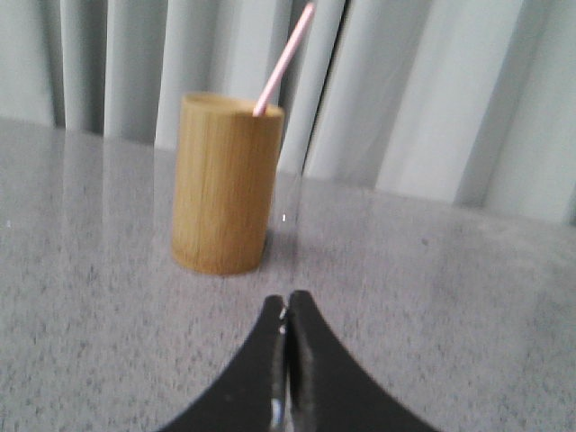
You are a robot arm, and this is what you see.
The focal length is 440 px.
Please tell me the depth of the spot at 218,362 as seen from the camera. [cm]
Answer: Its depth is about 26.0 cm.
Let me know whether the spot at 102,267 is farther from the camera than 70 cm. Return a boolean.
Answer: False
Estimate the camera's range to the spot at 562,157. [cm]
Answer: Around 64.3 cm.
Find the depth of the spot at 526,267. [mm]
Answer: The camera is 481 mm from the spot at 526,267.
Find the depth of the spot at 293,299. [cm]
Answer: The depth is 10.9 cm.
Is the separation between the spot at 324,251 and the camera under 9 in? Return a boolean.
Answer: False
